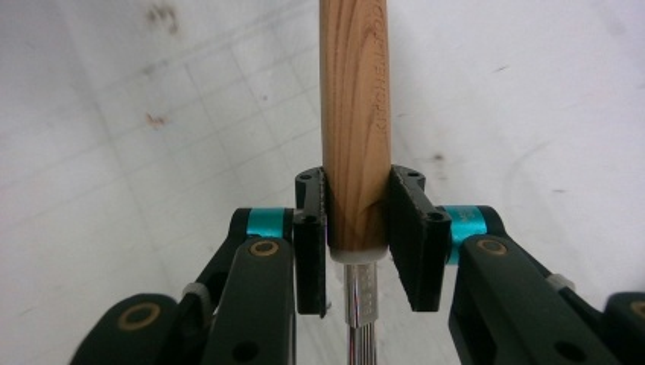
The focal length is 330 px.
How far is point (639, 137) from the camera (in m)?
0.157
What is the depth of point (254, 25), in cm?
17.0
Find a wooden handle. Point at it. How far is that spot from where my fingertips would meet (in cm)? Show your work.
Where the fingertips would meet: at (348, 201), depth ~ 11.2 cm
Wooden handle: at (355, 73), depth ~ 9.1 cm
Ahead = object depth - fingertip depth = 9.1 - 11.2 = -2.1 cm
Right of the fingertips ~ 0.0 cm
Down from the fingertips ~ -3.6 cm
Total distance = sqrt(ahead**2 + right**2 + down**2) = sqrt((-2.1)**2 + 0.0**2 + (-3.6)**2) = 4.2 cm
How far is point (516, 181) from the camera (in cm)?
15.4
